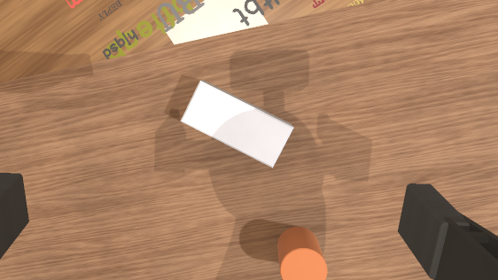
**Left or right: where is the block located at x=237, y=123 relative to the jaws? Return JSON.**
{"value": "right"}

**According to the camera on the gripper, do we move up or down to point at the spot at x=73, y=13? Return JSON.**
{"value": "up"}

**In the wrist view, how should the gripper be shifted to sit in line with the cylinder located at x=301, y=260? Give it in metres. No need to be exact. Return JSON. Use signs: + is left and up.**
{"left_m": -0.07, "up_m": -0.15}

